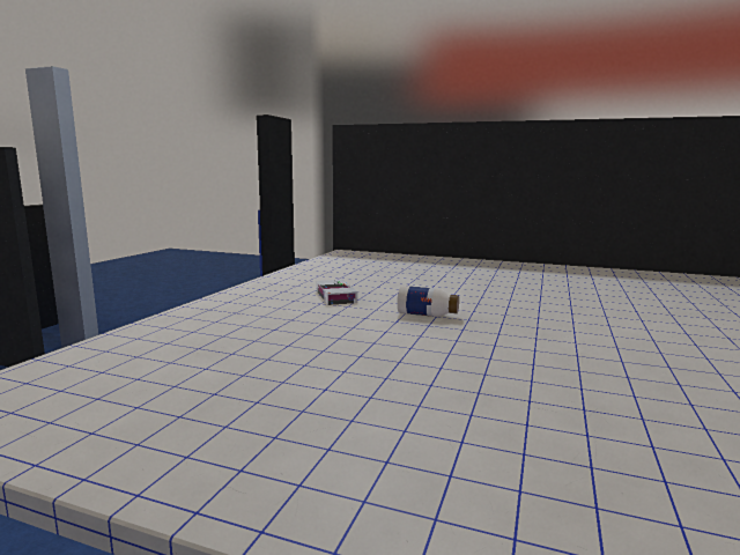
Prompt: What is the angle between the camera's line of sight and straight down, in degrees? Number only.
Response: 78

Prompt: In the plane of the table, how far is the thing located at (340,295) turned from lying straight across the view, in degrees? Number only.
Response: 72

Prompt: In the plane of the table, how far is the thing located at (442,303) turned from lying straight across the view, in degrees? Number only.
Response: 19

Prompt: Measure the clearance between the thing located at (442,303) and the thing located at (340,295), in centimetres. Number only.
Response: 8.8

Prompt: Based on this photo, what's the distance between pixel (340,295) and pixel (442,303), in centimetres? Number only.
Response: 18.9

